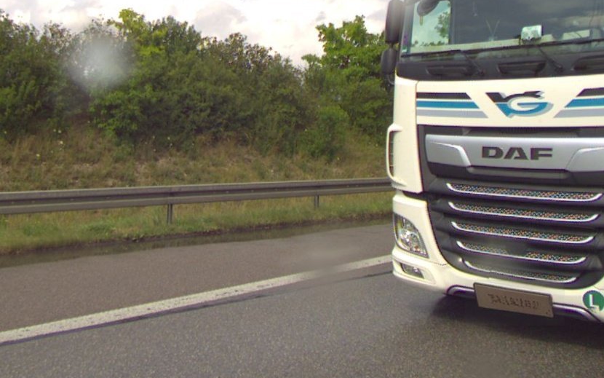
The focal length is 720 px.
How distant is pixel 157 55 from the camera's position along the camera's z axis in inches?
865

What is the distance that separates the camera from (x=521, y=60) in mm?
5890

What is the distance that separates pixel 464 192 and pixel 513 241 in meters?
0.55

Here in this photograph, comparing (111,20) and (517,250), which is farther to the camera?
(111,20)

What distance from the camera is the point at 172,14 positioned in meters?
24.7

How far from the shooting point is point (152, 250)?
9.91 m

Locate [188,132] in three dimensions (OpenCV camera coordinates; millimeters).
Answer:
(-3523, -1675, 21975)

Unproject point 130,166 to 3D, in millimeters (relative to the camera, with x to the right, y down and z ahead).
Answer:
(-4601, -570, 18987)

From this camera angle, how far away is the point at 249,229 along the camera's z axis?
42.0 ft

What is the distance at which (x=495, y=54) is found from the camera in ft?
20.0

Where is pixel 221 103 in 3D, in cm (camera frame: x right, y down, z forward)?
(-259, -262, 2297)

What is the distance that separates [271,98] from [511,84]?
20286 millimetres

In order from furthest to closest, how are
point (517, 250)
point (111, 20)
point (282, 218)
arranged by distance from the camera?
point (111, 20) > point (282, 218) > point (517, 250)

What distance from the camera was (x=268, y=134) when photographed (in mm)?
24413

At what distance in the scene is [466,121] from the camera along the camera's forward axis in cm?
619

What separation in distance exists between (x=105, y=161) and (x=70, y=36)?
15.6 ft

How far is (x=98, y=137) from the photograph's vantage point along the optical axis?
64.8 ft

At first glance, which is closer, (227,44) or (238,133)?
(238,133)

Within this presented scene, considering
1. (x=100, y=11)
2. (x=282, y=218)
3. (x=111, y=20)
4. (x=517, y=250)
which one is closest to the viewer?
(x=517, y=250)

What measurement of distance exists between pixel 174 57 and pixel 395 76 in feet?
56.0

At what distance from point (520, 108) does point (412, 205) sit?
123 centimetres

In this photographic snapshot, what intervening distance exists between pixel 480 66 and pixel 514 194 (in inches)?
40.4

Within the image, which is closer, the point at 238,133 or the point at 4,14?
the point at 4,14
